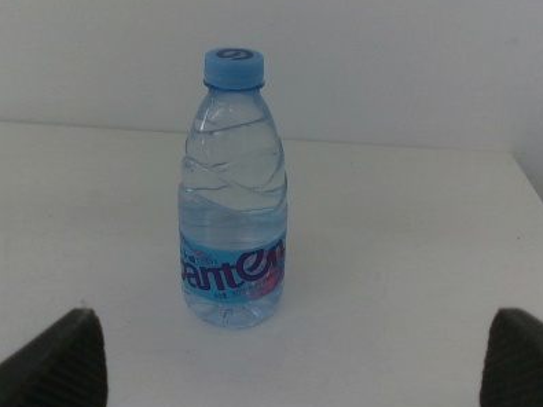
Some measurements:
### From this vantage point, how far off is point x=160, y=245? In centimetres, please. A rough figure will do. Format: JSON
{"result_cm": 46}

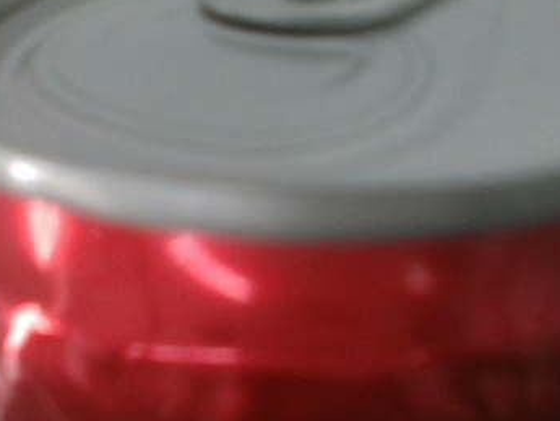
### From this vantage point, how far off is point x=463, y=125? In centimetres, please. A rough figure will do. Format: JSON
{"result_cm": 40}

